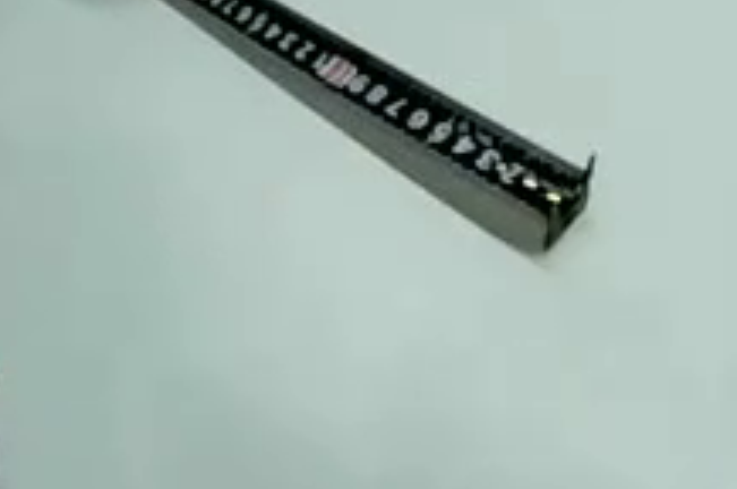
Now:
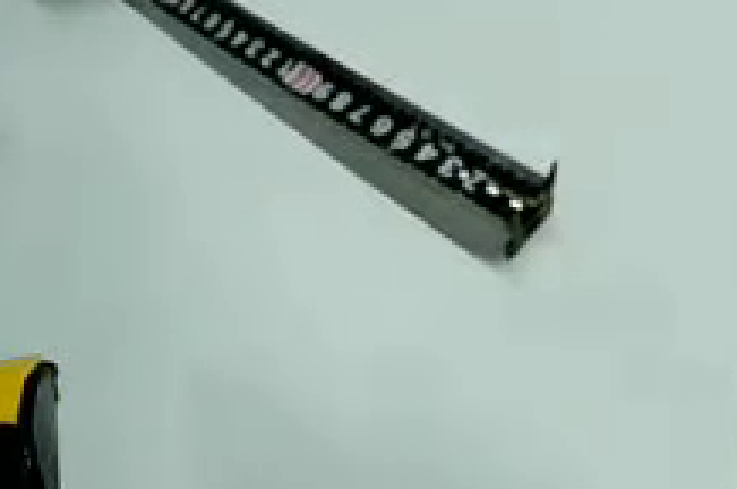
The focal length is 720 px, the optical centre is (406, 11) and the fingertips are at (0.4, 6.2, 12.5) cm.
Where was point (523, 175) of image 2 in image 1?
[561, 168]
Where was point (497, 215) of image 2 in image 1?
[535, 208]
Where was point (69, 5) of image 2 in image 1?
out of view
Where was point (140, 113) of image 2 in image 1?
[166, 105]
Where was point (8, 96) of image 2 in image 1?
[30, 86]
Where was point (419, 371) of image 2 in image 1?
[457, 364]
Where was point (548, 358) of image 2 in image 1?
[586, 352]
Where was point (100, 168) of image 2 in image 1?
[129, 158]
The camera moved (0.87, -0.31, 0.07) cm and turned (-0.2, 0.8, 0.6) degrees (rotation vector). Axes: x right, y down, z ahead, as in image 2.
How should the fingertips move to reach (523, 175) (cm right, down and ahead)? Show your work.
Match in image 1: (561, 168)
Lens distortion: too large to triangulate
Depth ≈ 21.9 cm
Right of the camera = (x - centre x) * depth / focal length = (523 - 406) * 21.9 / 720 = 3.6 cm
Down from the camera = (y - centre y) * depth / focal length = (175 - 11) * 21.9 / 720 = 5.0 cm
Offset = (right, down, depth) - fingertips = (3.6, 5.0, 21.9) - (0.4, 6.2, 12.5) = (3.2, -1.2, 9.4) cm
Between the fingers? no
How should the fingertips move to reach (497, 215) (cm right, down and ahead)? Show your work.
Match in image 1: (535, 208)
Lens distortion: small
Corrected for the turn = (535, 208) rotated by (0.2, -0.8, -0.6) degrees = (527, 204)
Parallax in x = 527 - 497 = 30 px
Pixels from centre = 527 - 406 = 121 px
Depth = (focal length * move right - pixels from centre * move ahead) / parallax = (720 * 0.87 - 121 * 0.07) / 30 = (626.4 - 8.47) / 30 = 617.93 / 30 = 20.6 cm
Right of the camera ≈ 2.7 cm
Down from the camera ≈ 6.0 cm
Offset = (right, down, depth) - fingertips = (2.7, 6.0, 20.6) - (0.4, 6.2, 12.5) = (2.3, -0.2, 8.1) cm
Between the fingers? no
